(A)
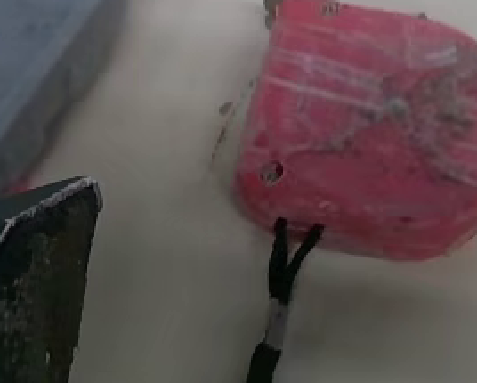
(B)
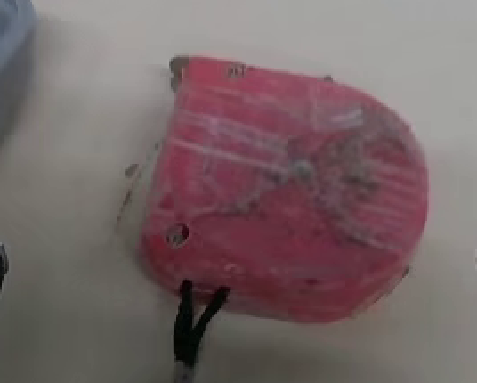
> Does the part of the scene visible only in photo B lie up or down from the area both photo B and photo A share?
up
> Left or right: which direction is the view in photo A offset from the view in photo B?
left
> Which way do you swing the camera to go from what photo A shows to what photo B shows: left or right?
right
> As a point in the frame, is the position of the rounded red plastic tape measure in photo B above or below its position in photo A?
below
